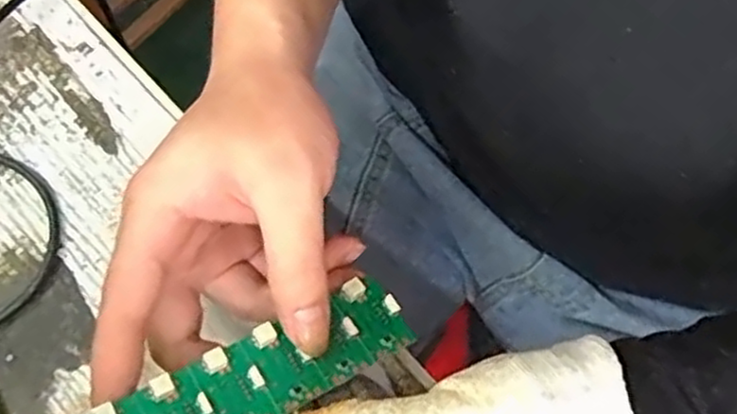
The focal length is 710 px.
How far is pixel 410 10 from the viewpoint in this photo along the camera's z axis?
47.5 cm

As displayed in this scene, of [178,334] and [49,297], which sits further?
[49,297]

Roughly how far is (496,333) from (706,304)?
0.135 metres

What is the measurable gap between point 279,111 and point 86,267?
130 mm

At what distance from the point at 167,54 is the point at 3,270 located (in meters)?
0.756

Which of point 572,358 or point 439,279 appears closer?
point 572,358

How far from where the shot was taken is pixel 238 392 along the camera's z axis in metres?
0.242

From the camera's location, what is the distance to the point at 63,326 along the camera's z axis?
305 millimetres

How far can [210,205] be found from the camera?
0.249 metres

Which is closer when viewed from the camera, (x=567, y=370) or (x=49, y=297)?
(x=567, y=370)

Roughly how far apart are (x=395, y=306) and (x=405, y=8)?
266 mm

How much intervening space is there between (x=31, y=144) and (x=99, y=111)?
0.120 feet

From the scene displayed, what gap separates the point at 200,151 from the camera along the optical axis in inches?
9.58

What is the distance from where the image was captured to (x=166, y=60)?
1008mm

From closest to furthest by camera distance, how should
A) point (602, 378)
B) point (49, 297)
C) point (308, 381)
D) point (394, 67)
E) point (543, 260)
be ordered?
1. point (602, 378)
2. point (308, 381)
3. point (49, 297)
4. point (543, 260)
5. point (394, 67)

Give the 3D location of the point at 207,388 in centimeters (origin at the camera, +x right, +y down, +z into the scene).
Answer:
(-5.5, 6.1, 24.1)

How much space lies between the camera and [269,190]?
242mm

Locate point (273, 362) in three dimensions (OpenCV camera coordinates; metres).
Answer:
(-0.034, 0.054, 0.253)

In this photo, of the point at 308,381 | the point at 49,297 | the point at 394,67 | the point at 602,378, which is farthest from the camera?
the point at 394,67

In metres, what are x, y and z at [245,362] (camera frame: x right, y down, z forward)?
(-0.044, 0.054, 0.249)

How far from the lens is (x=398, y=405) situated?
215mm

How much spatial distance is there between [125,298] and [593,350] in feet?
0.493

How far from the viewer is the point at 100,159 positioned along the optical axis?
0.331 meters
